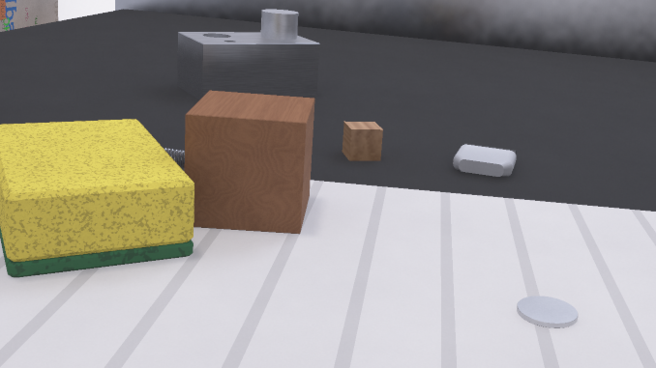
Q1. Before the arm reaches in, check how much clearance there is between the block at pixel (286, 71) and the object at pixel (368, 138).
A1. 0.152 metres

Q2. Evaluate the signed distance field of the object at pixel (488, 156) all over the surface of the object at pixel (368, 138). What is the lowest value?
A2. 0.044 metres

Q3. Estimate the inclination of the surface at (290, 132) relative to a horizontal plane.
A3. 90 deg

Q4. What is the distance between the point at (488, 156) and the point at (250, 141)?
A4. 0.177 metres

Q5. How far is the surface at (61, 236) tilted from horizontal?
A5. 90 deg

